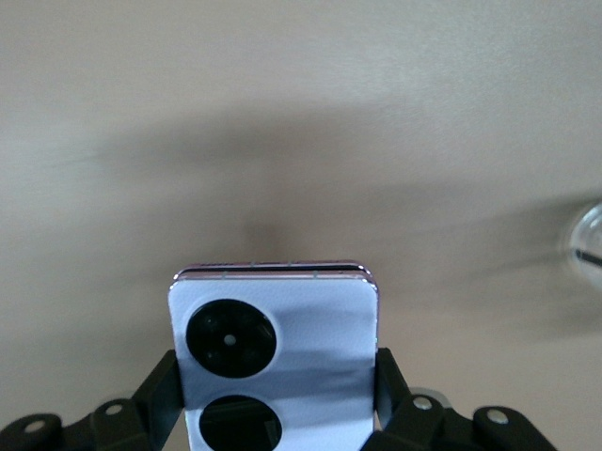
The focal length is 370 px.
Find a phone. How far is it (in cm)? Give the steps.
Pixel: (277, 345)
Edges: (177, 355), (374, 355)
Size in the image = 374 - 177 = 197 px
True size ≈ 7.3 cm
Distance from the camera = focal length * true size / size in the image = 370 * 7.3 / 197 = 13.7 cm
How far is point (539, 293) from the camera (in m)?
0.237
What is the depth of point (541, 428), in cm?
26.8
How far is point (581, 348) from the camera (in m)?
0.246
